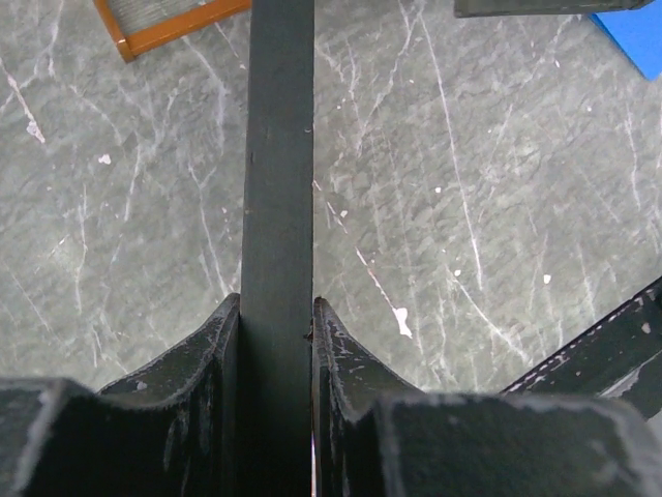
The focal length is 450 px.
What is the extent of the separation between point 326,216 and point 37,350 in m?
0.322

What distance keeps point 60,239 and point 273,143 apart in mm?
401

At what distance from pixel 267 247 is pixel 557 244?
1.600 ft

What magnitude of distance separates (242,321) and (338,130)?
1.343 feet

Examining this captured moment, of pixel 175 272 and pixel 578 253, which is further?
pixel 578 253

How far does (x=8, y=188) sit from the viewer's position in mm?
433

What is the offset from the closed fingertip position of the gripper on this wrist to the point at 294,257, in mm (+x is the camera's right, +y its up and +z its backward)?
(5, 16, 17)

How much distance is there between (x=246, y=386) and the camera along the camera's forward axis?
0.121m

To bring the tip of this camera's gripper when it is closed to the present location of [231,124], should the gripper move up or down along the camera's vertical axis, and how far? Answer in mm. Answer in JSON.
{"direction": "up", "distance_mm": 154}

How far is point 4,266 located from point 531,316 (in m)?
0.562

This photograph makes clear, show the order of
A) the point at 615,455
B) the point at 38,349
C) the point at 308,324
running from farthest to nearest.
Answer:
the point at 38,349, the point at 308,324, the point at 615,455

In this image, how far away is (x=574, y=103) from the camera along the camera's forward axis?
0.560 meters

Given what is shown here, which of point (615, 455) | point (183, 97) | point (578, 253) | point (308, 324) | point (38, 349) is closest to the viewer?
point (615, 455)

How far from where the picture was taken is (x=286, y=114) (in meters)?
0.133

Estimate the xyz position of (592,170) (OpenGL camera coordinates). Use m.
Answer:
(0.310, 0.093, -0.552)

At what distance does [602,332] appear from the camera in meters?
0.525

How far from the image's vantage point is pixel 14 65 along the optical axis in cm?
45.0

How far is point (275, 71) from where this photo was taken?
0.135m

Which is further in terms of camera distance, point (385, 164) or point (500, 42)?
point (500, 42)

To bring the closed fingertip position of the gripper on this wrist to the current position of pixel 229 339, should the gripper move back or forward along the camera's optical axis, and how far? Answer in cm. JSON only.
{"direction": "back", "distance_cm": 4.4}

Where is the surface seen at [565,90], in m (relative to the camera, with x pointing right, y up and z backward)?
(0.283, 0.192, -0.560)

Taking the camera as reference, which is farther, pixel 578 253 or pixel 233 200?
pixel 578 253

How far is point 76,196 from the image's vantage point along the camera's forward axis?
1.457 feet

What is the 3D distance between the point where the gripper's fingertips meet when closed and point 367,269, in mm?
344

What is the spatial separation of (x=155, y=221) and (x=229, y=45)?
214 millimetres

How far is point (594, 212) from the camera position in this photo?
0.545m

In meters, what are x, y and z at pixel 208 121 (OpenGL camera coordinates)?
(-0.134, 0.138, -0.478)
